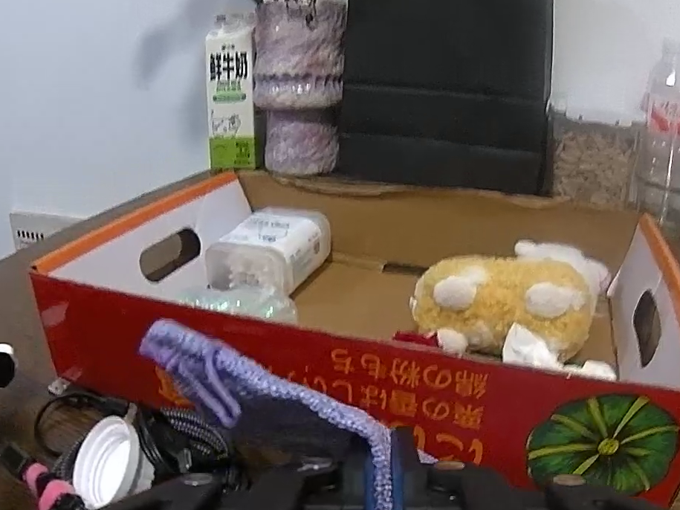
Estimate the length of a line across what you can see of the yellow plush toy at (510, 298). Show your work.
Physical size: about 10.3 cm
Endpoints: (414, 291), (595, 305)
Apparent size = sqrt((595 - 414)^2 + (305 - 291)^2) = 182 px
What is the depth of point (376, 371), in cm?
20.4
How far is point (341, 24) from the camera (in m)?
0.660
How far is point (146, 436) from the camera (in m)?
0.202
